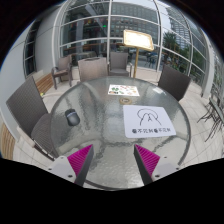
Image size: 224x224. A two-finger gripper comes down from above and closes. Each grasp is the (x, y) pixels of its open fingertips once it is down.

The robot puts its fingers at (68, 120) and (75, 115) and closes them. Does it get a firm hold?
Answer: No

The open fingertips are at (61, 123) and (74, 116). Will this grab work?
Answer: No

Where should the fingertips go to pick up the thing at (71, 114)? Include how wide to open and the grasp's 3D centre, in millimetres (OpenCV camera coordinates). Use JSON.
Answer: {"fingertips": [[65, 121], [79, 114]], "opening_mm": 79, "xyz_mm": [-196, 31, 398]}

